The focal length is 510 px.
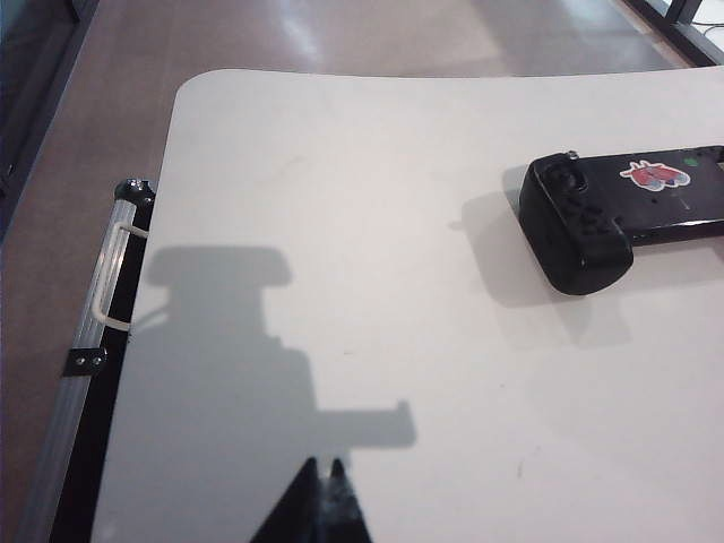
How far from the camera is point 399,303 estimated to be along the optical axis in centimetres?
33.7

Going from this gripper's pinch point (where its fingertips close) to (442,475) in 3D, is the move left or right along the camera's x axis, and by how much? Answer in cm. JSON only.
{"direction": "right", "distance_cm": 4.6}

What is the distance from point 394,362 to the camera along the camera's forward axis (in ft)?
1.02

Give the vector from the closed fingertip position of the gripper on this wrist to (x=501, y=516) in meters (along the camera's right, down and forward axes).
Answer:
(0.074, 0.084, 0.163)

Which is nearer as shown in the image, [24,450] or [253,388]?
[253,388]

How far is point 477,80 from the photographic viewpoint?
1.674 feet

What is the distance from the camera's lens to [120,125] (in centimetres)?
160.1

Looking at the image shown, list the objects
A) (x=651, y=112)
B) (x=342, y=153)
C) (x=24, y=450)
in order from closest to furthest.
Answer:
(x=342, y=153), (x=651, y=112), (x=24, y=450)

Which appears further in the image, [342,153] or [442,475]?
[342,153]

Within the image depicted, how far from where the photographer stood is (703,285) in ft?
1.18

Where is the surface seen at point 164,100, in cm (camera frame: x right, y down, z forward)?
(-68.0, -56.8, 169.6)

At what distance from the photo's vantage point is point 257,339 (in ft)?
1.03

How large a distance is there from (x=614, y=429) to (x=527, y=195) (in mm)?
169

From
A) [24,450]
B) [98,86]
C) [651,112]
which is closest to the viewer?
[651,112]

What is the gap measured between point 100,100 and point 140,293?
1.65m

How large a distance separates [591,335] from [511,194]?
0.13 meters

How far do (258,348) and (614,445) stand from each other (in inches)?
8.25

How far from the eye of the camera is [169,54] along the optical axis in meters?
1.88

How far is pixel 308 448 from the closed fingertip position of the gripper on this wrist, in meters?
0.19

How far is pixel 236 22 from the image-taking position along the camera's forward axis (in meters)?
2.06

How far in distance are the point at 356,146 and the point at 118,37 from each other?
1.94 m

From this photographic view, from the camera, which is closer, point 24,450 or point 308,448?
point 308,448

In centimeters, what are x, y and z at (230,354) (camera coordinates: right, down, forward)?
(-8.5, 4.9, 30.8)

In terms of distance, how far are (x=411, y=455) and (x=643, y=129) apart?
37.8cm

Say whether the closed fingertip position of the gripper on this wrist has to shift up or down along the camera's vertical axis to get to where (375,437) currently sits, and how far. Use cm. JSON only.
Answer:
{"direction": "down", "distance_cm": 5.2}

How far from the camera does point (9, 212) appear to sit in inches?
52.04

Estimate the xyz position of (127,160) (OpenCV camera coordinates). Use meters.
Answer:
(-0.709, -0.328, 1.497)
